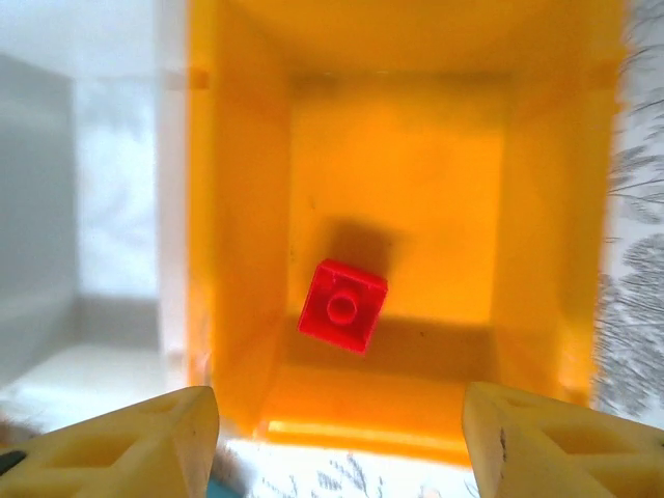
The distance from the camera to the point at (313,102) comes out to 0.19 m.
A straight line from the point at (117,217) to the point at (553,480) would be 0.22 m long.
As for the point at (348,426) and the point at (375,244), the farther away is the point at (375,244).
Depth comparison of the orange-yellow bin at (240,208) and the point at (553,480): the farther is the orange-yellow bin at (240,208).
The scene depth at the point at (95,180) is 0.22 m.
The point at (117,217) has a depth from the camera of 0.22 m.
